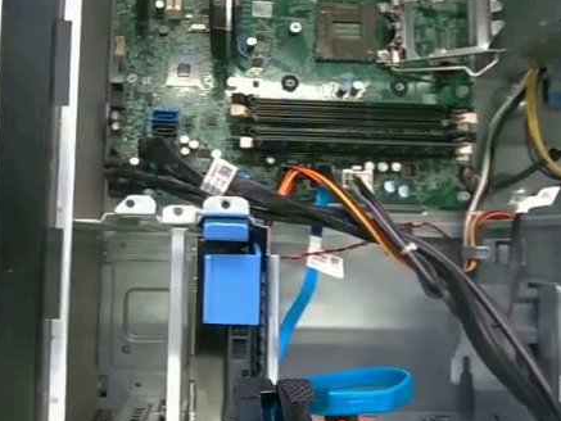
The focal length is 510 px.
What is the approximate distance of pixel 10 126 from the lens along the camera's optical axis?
0.554 feet

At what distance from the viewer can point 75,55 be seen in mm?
180

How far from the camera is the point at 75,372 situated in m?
0.260

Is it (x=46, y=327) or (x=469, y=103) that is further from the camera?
(x=469, y=103)

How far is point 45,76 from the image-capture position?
0.563ft

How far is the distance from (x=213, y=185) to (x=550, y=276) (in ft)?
0.593

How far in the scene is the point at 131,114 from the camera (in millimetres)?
329

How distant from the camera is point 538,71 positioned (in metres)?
0.351

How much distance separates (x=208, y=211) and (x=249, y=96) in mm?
154

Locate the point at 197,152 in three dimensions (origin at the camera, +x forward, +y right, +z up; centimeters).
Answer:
(33.2, -5.5, 3.8)

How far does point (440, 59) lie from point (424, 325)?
0.181m

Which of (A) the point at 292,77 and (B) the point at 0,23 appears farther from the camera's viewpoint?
(A) the point at 292,77

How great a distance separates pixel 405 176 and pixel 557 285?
11.2 centimetres

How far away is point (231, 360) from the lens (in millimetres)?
194

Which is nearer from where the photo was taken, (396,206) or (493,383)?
(493,383)

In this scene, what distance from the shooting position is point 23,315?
0.166 m

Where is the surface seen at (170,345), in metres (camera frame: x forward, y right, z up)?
(0.190, -0.042, -0.051)
